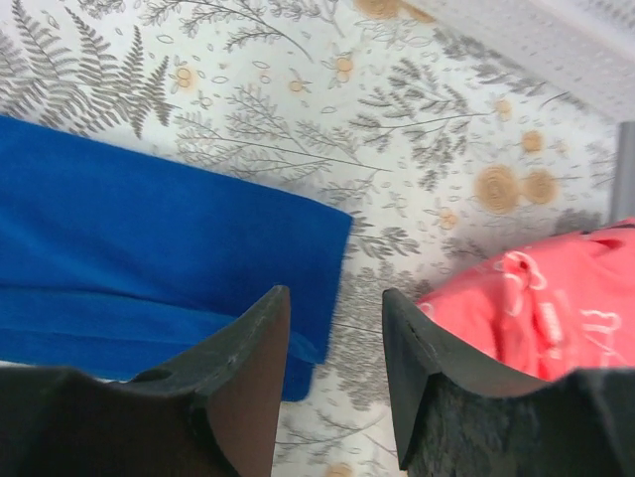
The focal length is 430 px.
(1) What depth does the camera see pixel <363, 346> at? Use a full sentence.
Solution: The distance from the camera to pixel <363, 346> is 31 cm.
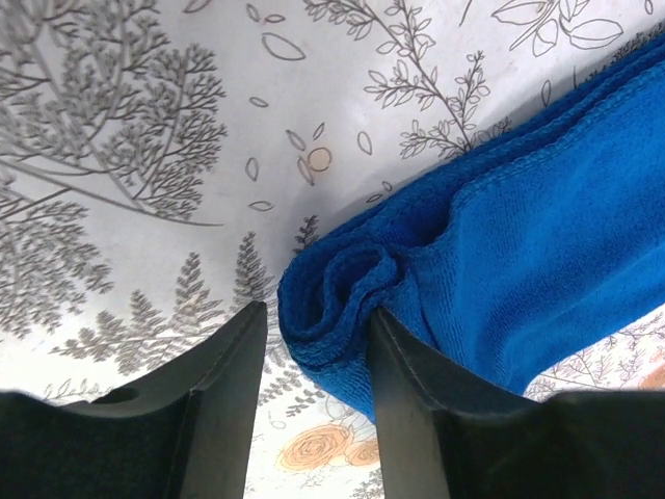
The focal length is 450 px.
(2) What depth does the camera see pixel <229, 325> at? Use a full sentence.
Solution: The distance from the camera to pixel <229, 325> is 12 cm.
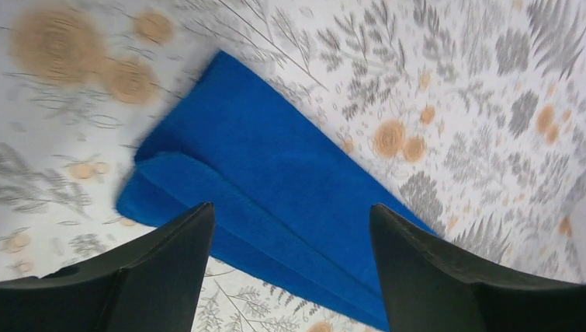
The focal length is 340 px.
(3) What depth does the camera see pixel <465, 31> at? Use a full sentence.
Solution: The distance from the camera to pixel <465, 31> is 34 cm.
